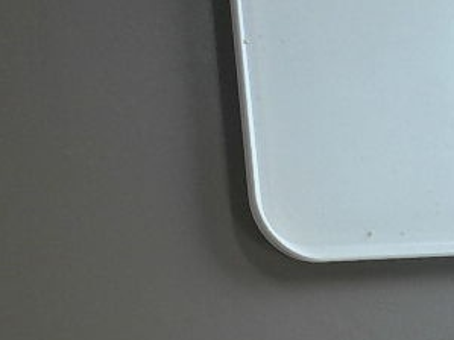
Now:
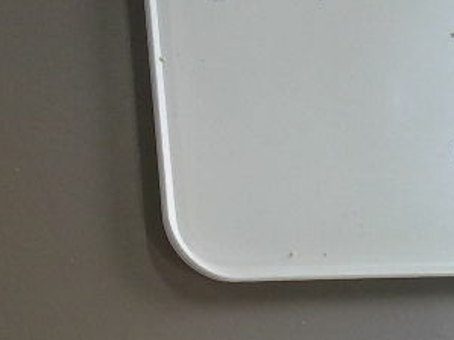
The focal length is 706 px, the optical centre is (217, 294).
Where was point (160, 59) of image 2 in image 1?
[244, 42]
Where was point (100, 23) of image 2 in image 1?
[185, 5]
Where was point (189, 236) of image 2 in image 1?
[273, 217]
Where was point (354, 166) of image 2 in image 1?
[429, 144]
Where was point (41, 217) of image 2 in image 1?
[136, 201]
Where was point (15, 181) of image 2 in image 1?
[110, 165]
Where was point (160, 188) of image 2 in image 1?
[246, 171]
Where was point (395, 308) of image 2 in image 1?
out of view
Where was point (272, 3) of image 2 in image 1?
out of view
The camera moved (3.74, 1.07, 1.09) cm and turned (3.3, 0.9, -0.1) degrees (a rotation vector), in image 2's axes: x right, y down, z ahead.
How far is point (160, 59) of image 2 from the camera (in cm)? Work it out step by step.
In image 1: (244, 42)
Lens distortion: small
Without the rotation = (244, 42) rotated by (-3.3, -0.9, 0.1) degrees = (233, 87)
Disparity in x = 233 - 160 = 73 px
Pixels from centre = 233 - 217 = 16 px
Depth = (focal length * move right - pixels from centre * move ahead) / disparity = (706 * 3.74 - 16 * 1.09) / 73 = (2640.44 - 17.44) / 73 = 2623 / 73 = 35.9 cm
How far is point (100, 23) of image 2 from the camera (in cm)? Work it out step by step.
In image 1: (185, 5)
Lens distortion: small
Without the rotation = (185, 5) rotated by (-3.3, -0.9, 0.1) degrees = (175, 51)
Disparity in x = 175 - 100 = 75 px
Pixels from centre = 175 - 217 = -42 px
Depth = (focal length * move right - pixels from centre * move ahead) / disparity = (706 * 3.74 - (-42) * 1.09) / 75 = (2640.44 - (-45.78)) / 75 = 2686.22 / 75 = 35.8 cm
